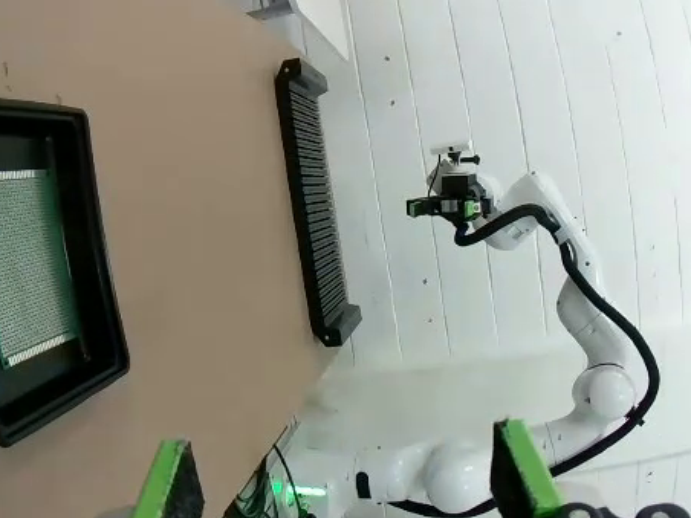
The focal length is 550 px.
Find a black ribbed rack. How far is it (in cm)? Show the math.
Pixel: (298, 83)
Edge pixels: (296, 60), (338, 346)
Span in pixels = sqrt((338 - 296)^2 + (346 - 60)^2) = 289 px
Real span: about 47.4 cm
Distance from the camera = focal length * real span / span in pixels = 550 * 47.4 / 289 = 90.2 cm
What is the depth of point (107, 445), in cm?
36.6
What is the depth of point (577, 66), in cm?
188.3
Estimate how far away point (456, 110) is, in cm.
199.7
